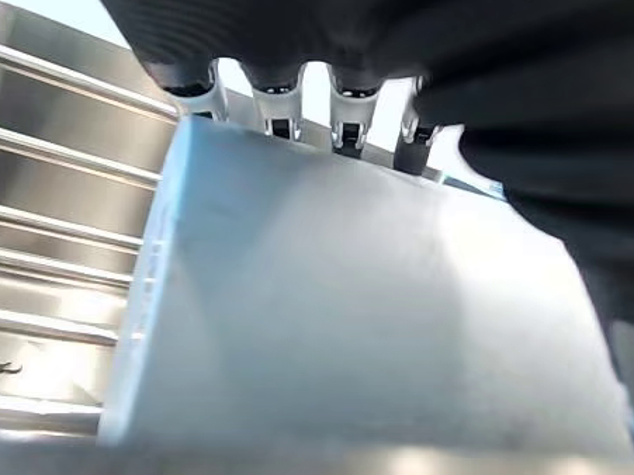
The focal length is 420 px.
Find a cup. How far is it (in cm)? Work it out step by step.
Position in the image: (357, 307)
Opposite edges: (365, 438), (373, 166)
Apparent size = √((373 - 365)² + (438 - 166)²) = 272 px
Physical size ≈ 5.9 cm
Depth = focal length × physical size / apparent size = 420 × 5.9 / 272 = 9.1 cm
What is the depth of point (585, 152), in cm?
6.6
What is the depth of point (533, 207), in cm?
8.4
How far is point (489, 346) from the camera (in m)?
0.09
